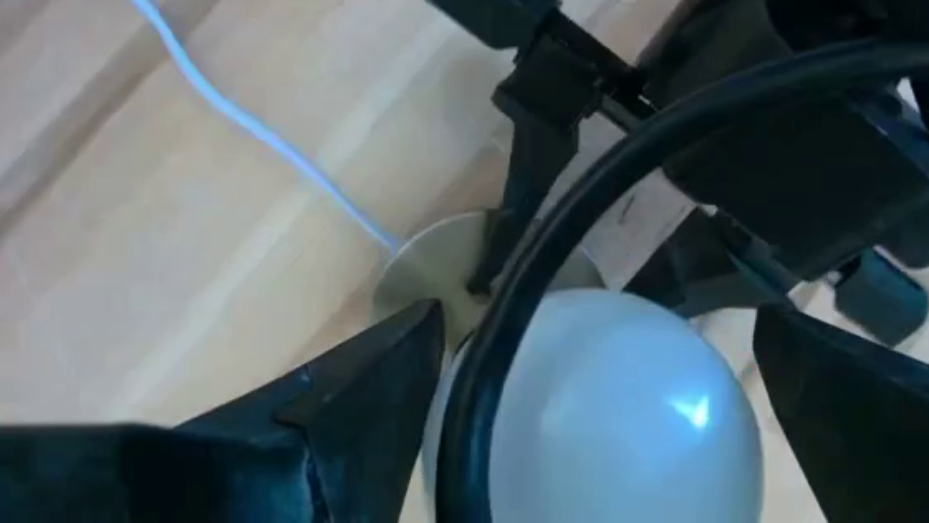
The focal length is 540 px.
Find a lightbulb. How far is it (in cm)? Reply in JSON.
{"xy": [626, 446], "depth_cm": 8.2}
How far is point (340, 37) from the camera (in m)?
0.217
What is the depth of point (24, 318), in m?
0.192
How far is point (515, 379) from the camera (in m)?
0.084
